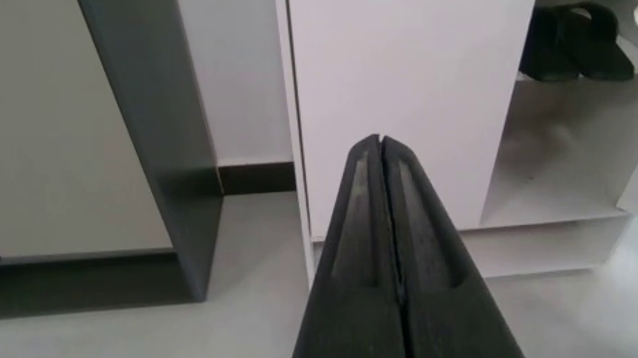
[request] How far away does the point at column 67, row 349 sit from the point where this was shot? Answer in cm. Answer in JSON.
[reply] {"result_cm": 62.0}
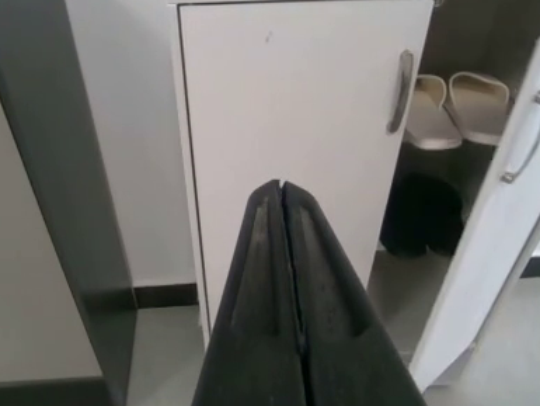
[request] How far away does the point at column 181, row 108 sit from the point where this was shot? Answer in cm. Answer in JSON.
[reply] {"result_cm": 43.4}
